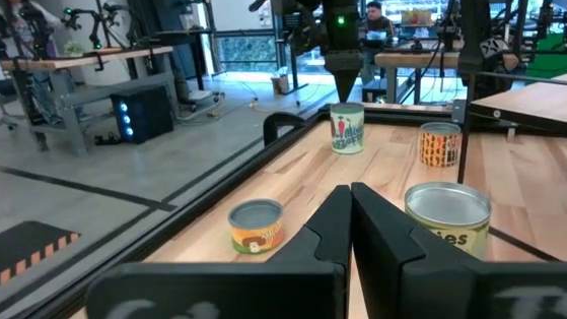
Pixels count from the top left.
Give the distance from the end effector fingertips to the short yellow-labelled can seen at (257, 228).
The gap is 26.9 cm.
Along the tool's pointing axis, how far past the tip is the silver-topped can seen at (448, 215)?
About 12.1 cm, forward only.
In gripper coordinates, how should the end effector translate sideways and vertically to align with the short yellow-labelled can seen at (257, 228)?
The gripper should go 7.8 cm left and 15.5 cm down.
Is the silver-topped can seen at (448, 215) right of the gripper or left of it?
The answer is right.
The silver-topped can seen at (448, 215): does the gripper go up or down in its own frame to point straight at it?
To aim directly at the silver-topped can seen at (448, 215), the end effector must shift, in its own frame, down.
